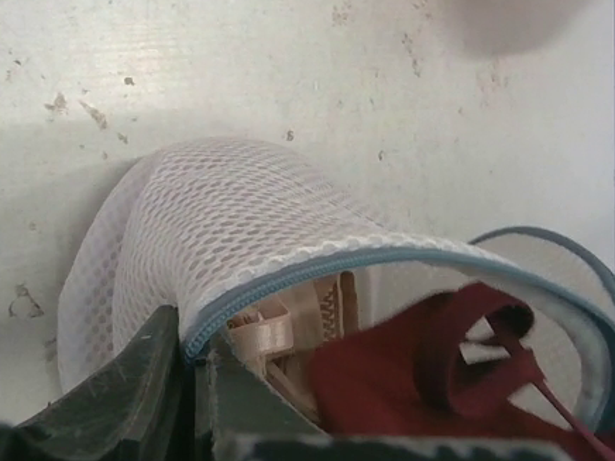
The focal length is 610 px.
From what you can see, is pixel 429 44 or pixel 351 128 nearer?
pixel 351 128

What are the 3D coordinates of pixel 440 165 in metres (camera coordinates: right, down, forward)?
(0.084, -0.042, 0.416)

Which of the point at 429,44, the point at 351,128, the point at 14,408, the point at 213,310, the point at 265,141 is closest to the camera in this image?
the point at 213,310

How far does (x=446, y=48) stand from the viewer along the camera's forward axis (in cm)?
41.5

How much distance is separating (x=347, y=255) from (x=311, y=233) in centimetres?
1.1

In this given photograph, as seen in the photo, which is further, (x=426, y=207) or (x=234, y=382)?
(x=426, y=207)

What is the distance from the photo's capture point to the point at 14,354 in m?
0.202

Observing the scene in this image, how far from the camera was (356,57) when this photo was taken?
34.4 centimetres

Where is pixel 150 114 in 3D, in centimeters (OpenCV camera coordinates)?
(-6.4, -4.7, 24.3)

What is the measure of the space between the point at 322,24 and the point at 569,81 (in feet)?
1.086

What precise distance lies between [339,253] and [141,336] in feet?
0.143

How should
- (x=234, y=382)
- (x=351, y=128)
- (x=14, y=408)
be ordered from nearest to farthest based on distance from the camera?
(x=234, y=382)
(x=14, y=408)
(x=351, y=128)

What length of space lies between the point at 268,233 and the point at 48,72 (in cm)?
12.4

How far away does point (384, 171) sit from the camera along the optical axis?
36.8 cm

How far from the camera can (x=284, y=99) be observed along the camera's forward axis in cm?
30.2

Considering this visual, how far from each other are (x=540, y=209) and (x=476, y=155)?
122mm

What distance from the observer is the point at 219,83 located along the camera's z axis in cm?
27.0

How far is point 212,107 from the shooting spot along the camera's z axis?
267 millimetres

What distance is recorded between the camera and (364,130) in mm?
352

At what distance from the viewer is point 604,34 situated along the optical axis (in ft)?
2.072

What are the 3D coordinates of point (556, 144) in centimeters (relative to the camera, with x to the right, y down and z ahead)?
(20.8, -7.2, 55.7)

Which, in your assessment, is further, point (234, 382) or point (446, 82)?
point (446, 82)

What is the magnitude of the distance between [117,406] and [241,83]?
21.9cm
